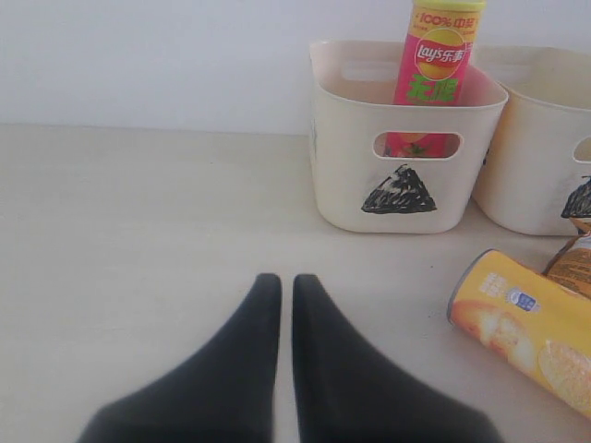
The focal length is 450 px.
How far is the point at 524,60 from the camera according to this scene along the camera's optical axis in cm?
59.8

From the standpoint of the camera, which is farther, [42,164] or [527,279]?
[42,164]

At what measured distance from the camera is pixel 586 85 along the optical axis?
55.4 cm

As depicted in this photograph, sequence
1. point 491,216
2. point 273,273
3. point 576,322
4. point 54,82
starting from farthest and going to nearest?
point 54,82
point 491,216
point 273,273
point 576,322

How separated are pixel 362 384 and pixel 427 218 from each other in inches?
15.77

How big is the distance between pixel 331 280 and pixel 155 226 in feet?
0.596

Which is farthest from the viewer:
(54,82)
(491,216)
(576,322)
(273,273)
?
(54,82)

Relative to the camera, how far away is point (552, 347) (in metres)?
0.284

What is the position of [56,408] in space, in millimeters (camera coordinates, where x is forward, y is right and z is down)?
(278, -144, 126)

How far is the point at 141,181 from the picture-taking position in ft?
1.707

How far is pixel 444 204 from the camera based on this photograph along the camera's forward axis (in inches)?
17.23

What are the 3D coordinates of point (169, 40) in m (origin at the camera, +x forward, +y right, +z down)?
(0.582, -0.159, -0.205)

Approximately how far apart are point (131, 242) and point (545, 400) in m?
0.349

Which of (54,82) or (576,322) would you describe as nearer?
(576,322)

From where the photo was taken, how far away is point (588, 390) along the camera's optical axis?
0.266 meters

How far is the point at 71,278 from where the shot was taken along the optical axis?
0.377 m

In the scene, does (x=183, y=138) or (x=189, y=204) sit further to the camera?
(x=183, y=138)

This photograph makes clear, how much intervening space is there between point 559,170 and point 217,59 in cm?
41.6

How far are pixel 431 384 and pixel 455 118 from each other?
0.684 feet

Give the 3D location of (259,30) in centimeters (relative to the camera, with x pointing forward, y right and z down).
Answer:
(57.8, -4.3, -21.5)

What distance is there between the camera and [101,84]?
2.009ft

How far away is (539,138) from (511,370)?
0.210 m

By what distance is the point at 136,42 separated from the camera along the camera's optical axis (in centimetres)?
58.4
